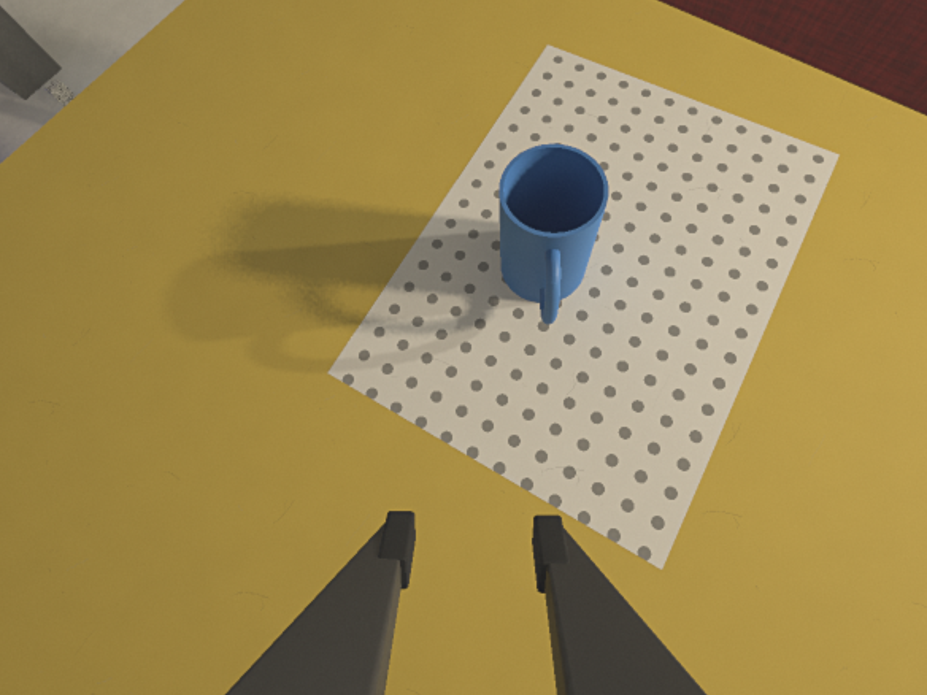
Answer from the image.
What's the depth of the mug at (x=550, y=205) in this frame (centimeters)?
44.2cm

What's the depth of point (x=388, y=292) in this frame (centimeters)?
46.9cm

What's the depth of point (x=88, y=597) in this frame (centimeters)?
40.0cm

What's the depth of point (x=83, y=562) in this frame (centimeters)?
40.9cm

How much do I need to move up or down, in my own frame, to center the gripper on the mug at (x=550, y=205) (centimeters)?
2.1cm up

From the camera's perspective on the wrist, up or down to point at point (x=88, y=597)?
down

Compared with the jaws, is the mug at (x=550, y=205) on the left or the right?
right

Hey, is the hand aimed at point (x=388, y=292) to within about 4.1cm? Write 1 for yes and 0 for no.
0

